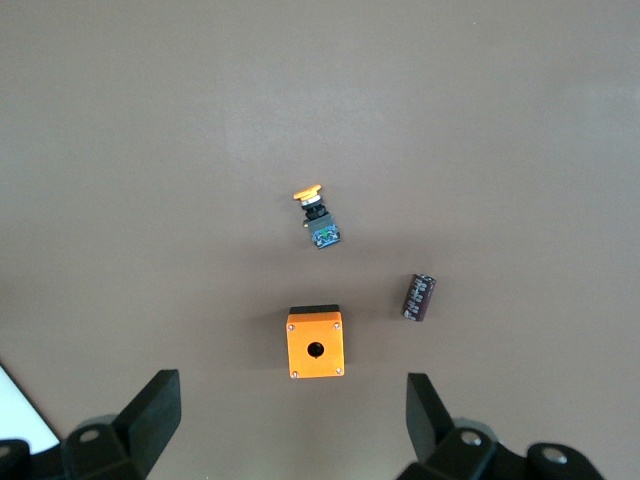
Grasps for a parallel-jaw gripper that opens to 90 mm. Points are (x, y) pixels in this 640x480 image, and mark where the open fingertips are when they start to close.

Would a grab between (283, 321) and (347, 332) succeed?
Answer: Yes

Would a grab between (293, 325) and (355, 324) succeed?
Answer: No

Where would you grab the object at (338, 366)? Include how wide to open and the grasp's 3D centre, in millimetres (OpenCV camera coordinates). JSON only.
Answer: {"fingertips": [[283, 341], [348, 337]], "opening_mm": 90, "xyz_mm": [-9, 135, 533]}

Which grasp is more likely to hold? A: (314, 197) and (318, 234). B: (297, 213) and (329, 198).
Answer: B

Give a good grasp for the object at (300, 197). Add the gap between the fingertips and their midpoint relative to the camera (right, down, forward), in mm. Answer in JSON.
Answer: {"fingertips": [[296, 224], [337, 208]], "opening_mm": 59, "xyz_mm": [-8, -34, 529]}

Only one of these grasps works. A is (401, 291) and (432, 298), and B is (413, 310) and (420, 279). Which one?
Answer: A

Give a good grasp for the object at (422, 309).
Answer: [[403, 320], [428, 268]]

